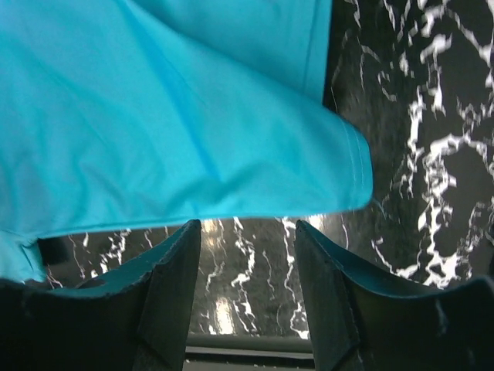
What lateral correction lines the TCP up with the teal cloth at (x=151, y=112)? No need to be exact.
Left 9 centimetres
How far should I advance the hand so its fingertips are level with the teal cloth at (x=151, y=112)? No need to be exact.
15 centimetres
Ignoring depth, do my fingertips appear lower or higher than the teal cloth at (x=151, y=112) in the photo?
Lower
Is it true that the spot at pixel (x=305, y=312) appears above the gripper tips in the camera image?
No
